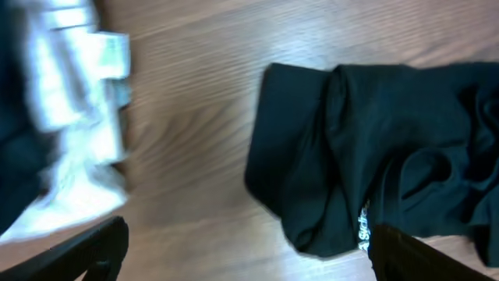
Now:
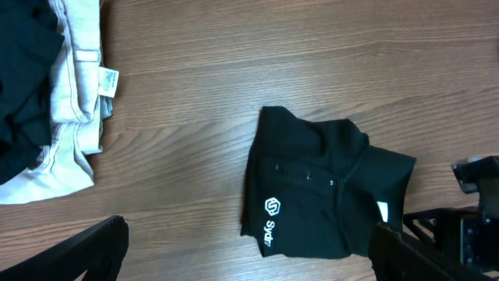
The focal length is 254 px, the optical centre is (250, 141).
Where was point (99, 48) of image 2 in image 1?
[84, 1]
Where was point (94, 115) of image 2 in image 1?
[104, 109]
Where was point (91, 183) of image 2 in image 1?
[122, 199]
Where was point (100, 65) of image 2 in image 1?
[98, 29]
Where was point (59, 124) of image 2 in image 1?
[60, 131]
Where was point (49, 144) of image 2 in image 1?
[49, 165]
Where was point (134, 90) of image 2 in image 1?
[152, 59]
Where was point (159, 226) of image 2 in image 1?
[219, 236]
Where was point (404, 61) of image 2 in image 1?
out of view
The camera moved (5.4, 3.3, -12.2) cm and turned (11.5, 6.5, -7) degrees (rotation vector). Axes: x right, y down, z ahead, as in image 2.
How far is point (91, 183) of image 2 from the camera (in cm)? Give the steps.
In image 1: (122, 199)
Lens distortion: small
Corrected for the turn = (122, 199) rotated by (-11.5, -6.5, 7) degrees = (63, 242)
Shift in y = 242 - 183 = 59 px
Pixels from centre = 242 - 141 = 101 px
Depth = (focal length * move down - pixels from centre * move ahead) / shift = (254 * 3.3 - 101 * (-12.2)) / 59 = (838.2 - (-1232.2)) / 59 = 2070.4 / 59 = 35.1 cm
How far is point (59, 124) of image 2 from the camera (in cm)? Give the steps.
In image 1: (60, 131)
Lens distortion: small
Corrected for the turn = (60, 131) rotated by (-11.5, -6.5, 7) degrees = (10, 156)
Shift in x = 10 - 59 = -49 px
Pixels from centre = 10 - 250 = -240 px
Depth = (focal length * move right - pixels from centre * move ahead) / shift = (254 * 5.4 - (-240) * (-12.2)) / (-49) = (1371.6 - 2928) / (-49) = -1556.4 / (-49) = 31.8 cm
